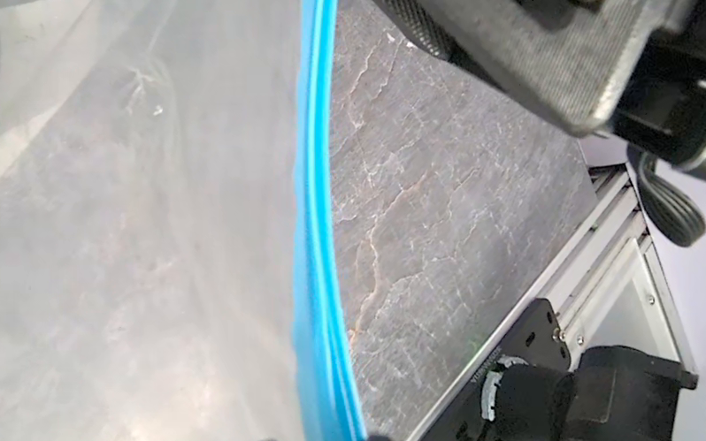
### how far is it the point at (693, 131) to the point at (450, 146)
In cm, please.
39.3 centimetres

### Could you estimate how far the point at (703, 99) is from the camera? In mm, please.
118 millimetres

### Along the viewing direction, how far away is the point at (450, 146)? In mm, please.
511 millimetres

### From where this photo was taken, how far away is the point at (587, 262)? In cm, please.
64.2 centimetres

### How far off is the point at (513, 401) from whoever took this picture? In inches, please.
19.2 inches

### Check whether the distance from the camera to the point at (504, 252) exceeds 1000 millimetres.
no

